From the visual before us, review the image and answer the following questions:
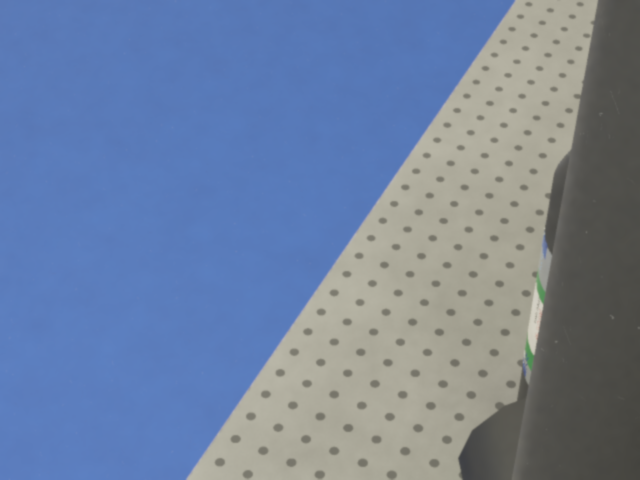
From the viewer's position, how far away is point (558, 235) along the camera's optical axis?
46.6 centimetres

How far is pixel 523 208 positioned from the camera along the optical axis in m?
0.949

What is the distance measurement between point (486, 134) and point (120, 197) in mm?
1362

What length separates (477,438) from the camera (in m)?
0.617

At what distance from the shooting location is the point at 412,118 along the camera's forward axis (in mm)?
2425

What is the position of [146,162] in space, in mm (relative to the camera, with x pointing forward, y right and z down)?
(2346, -300, -134)

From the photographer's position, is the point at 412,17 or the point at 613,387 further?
the point at 412,17

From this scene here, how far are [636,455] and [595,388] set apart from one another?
36 mm

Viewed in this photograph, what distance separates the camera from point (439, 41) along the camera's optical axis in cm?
258.1

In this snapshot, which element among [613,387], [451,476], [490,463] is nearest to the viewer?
[613,387]

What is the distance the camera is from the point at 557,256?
470 millimetres

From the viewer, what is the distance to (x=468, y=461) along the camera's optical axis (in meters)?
0.623

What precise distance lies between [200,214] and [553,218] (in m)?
1.592

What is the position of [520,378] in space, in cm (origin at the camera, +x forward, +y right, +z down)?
(81.1, 12.0, 8.3)

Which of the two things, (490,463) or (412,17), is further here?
(412,17)

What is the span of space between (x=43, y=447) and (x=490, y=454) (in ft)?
4.648

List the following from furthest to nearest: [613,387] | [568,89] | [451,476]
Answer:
[568,89]
[451,476]
[613,387]

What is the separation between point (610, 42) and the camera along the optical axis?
390mm

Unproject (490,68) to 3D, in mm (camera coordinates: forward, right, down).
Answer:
(1058, 133, -134)

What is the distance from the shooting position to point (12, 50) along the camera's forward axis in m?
2.566

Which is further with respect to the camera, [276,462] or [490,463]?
[276,462]

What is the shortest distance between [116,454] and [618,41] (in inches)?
63.70

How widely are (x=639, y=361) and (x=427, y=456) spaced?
0.360 metres
